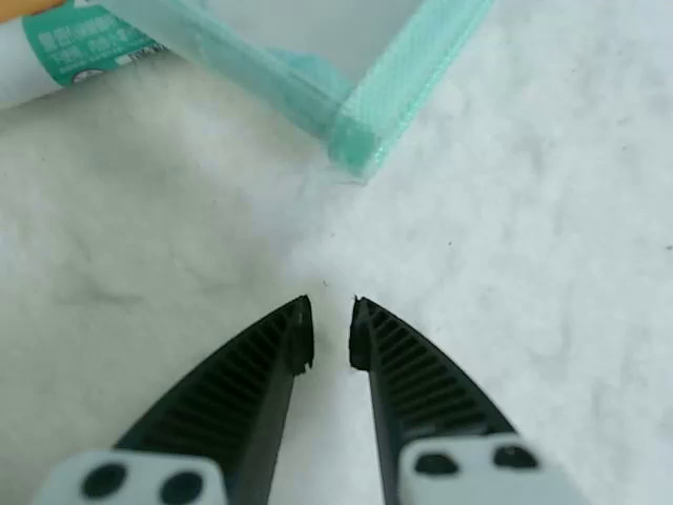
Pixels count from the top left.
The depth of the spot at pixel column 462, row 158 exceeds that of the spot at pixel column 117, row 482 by 0.102 meters.
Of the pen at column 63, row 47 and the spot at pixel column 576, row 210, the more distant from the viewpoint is the spot at pixel column 576, row 210.
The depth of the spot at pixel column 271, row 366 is 0.110 meters.
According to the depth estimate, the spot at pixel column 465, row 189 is 0.175 meters from the camera.
